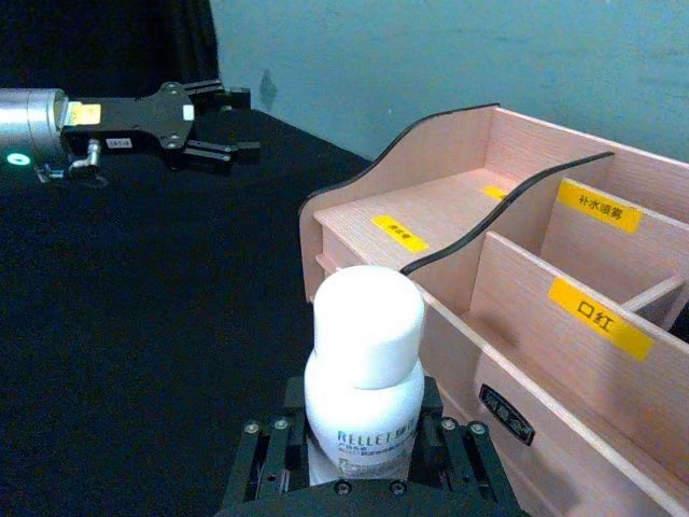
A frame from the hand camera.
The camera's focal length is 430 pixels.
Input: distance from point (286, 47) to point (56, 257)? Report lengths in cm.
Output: 48.6 cm
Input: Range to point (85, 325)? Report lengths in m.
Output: 0.335 m
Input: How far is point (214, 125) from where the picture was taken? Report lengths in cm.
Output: 76.6 cm
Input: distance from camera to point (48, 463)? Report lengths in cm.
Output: 24.2 cm
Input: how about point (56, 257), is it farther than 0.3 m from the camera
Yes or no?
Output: yes
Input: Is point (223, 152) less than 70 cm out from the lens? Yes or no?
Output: yes
